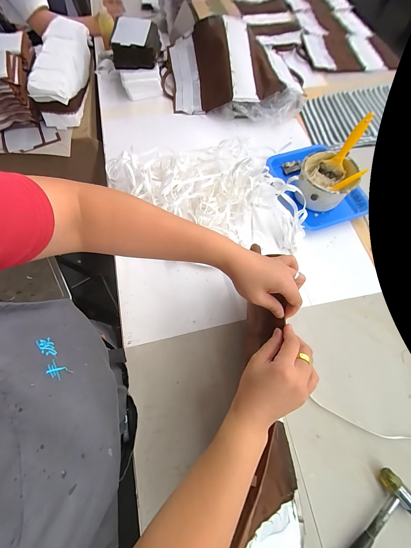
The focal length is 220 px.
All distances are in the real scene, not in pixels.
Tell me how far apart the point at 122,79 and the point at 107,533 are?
113.4 cm

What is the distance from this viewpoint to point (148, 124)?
2.601ft

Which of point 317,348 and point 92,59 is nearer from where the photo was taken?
point 317,348

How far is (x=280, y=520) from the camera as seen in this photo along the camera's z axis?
1.222ft

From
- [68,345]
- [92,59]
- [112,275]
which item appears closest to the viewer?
[68,345]

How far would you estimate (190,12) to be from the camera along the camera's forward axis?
673 mm

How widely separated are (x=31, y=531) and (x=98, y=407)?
90 millimetres

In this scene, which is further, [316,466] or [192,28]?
[192,28]

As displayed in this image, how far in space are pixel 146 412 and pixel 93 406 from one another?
276mm

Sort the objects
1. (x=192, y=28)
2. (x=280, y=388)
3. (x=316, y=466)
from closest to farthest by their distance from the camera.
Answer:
(x=280, y=388) → (x=316, y=466) → (x=192, y=28)

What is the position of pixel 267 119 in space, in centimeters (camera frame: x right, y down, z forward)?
(21.1, -52.7, 74.0)

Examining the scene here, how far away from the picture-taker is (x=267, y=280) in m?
0.26

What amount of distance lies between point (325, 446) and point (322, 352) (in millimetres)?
179

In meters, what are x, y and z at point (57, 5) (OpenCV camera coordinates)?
(-0.716, -1.297, 1.048)

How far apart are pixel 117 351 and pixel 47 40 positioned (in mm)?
1116

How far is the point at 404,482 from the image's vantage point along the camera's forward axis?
396mm

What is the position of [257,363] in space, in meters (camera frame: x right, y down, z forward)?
(0.063, 0.108, 0.264)

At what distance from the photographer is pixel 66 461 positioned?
0.16m

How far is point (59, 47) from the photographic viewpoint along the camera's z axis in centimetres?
76.1

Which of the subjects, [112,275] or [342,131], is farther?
[112,275]

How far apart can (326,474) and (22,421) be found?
20.77 inches

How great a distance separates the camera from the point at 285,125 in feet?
2.46

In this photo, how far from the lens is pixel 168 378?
0.47 meters
